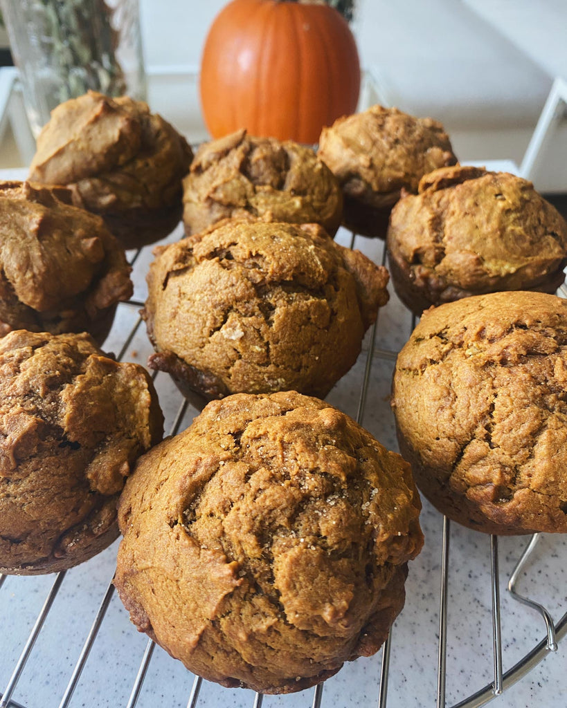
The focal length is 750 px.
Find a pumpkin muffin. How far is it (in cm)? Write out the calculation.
Position in the image: (268, 542)
Opposite edges: (129, 612), (408, 470)
Size in pixels = sqrt((408 - 129)^2 + (612 - 470)^2) = 313 px
Physical size: about 8.0 cm
Distance from the camera = focal length * physical size / size in pixels = 750 * 8.0 / 313 = 19.2 cm
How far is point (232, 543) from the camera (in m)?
0.187
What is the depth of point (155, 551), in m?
0.194
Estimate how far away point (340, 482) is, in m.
0.193
